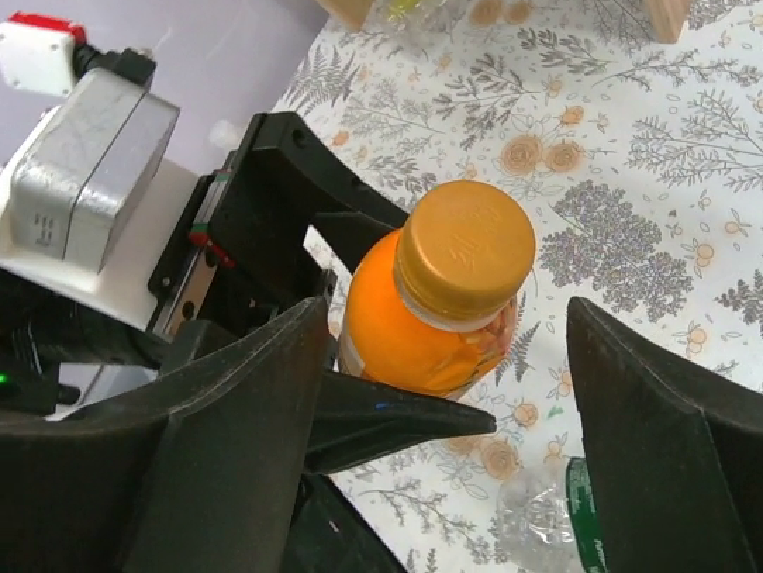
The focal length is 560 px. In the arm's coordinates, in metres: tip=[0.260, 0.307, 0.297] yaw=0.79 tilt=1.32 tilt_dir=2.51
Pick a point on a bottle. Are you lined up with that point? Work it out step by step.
Bottle: at (430, 313)
Going straight down, the gripper lands at: (463, 320)
Error right in the picture: about -0.013 m
Error up in the picture: about 0.004 m
Picture right, in the arm's axes = (cos(yaw), sin(yaw)) = (cos(0.79), sin(0.79)) = (0.704, 0.710)
Picture up, in the arm's axes = (-sin(yaw), cos(yaw)) = (-0.710, 0.704)
Move = error right * picture right + error up * picture up = -0.013 * (0.704, 0.710) + 0.004 * (-0.710, 0.704) = (-0.012, -0.006) m
Target = tip + move = (0.260, 0.307) + (-0.012, -0.006) = (0.248, 0.301) m
Distance to move = sqrt((-0.012)^2 + (-0.006)^2) = 0.013 m
Lined up (within 0.02 m)? 0.013 < 0.02, so yes
